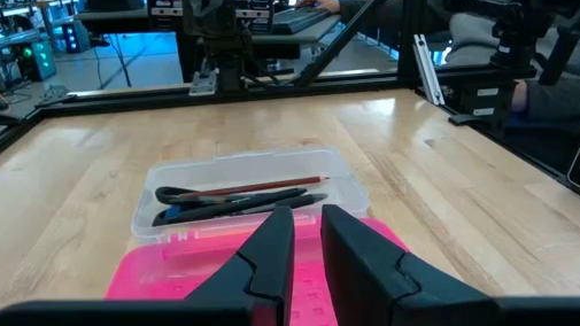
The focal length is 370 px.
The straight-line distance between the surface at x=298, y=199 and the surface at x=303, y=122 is 26.2cm.
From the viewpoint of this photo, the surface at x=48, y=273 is 32.2cm away.
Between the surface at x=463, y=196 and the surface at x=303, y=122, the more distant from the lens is the surface at x=303, y=122.
